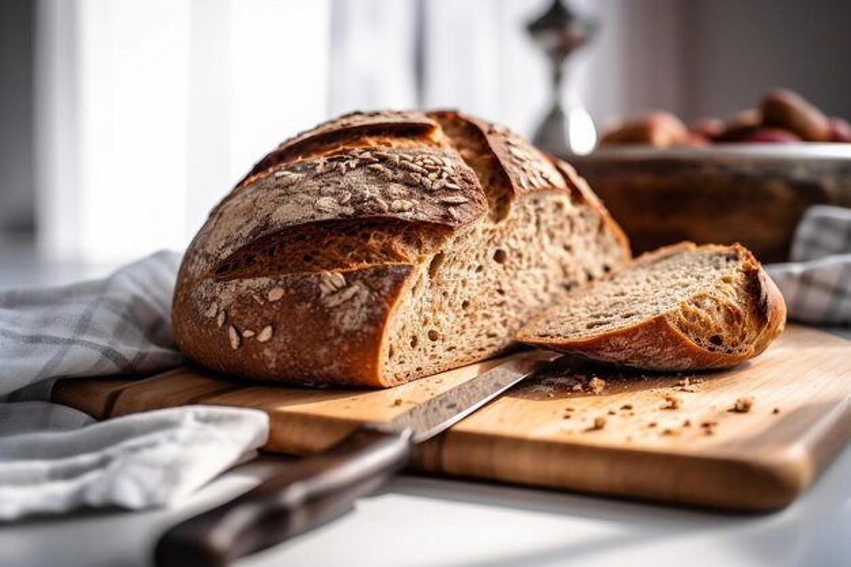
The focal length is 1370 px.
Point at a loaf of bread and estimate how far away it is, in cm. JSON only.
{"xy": [385, 250], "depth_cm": 63.5}
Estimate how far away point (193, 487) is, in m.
0.532
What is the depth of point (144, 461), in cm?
52.9
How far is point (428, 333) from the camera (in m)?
0.658
